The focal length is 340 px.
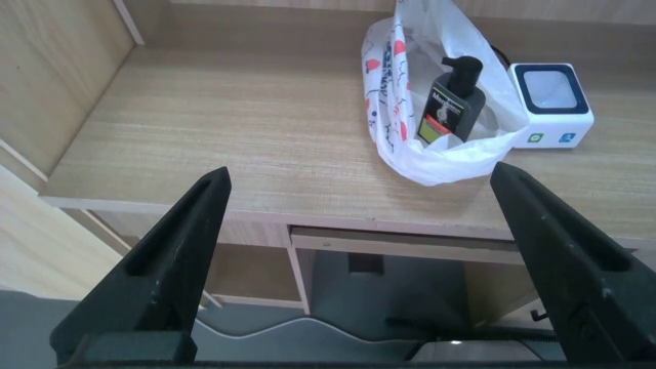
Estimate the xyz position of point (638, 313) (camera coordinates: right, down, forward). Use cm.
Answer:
(6.4, 2.5, 6.9)

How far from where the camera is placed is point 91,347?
0.208ft

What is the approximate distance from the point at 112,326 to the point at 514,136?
38.3cm

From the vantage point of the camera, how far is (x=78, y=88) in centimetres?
47.3

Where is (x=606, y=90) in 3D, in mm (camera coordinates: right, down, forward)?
(451, -162, 538)

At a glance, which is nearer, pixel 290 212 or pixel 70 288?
pixel 290 212

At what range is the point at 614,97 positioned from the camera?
0.528 metres

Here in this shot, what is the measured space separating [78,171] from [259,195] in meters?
0.241

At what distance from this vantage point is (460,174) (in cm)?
37.1

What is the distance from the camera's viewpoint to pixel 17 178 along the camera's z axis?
1.336 feet

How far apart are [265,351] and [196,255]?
935mm

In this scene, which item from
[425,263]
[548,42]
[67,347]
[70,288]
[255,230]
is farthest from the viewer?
[425,263]

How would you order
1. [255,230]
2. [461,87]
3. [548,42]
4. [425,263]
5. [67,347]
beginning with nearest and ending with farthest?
[67,347] → [461,87] → [255,230] → [548,42] → [425,263]

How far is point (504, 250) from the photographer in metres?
0.465

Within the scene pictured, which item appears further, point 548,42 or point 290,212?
point 548,42

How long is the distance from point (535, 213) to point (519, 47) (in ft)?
2.042

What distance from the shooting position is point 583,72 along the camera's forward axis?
56.0 centimetres

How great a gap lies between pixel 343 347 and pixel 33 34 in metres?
0.905

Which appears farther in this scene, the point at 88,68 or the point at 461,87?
the point at 88,68

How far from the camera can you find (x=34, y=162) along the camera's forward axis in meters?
0.417

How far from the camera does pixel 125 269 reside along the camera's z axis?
82mm

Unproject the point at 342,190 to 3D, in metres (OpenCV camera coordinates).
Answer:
(0.021, -0.001, 0.423)

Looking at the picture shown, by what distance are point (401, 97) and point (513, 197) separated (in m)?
0.312
